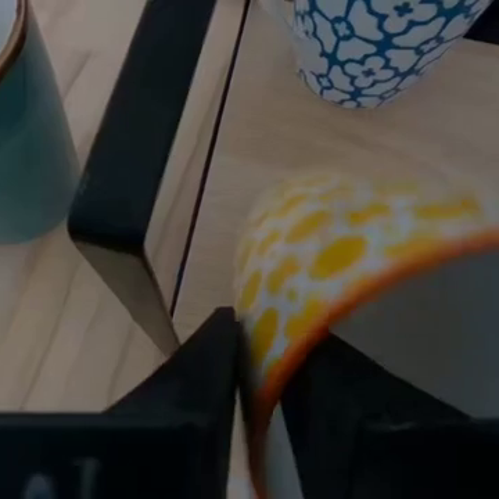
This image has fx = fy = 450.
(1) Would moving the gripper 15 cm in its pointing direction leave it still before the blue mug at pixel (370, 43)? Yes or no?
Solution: No.
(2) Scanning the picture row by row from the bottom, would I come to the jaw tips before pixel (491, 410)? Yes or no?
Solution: No.
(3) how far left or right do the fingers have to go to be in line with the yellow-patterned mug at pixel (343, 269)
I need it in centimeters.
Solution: Right: 1.2 cm.
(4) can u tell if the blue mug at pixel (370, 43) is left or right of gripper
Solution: Right.
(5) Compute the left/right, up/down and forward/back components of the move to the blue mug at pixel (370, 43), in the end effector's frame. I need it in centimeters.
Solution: Right: 4.9 cm / up: 7.4 cm / forward: 10.0 cm.
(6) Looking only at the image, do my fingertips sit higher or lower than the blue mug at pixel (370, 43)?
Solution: Lower.
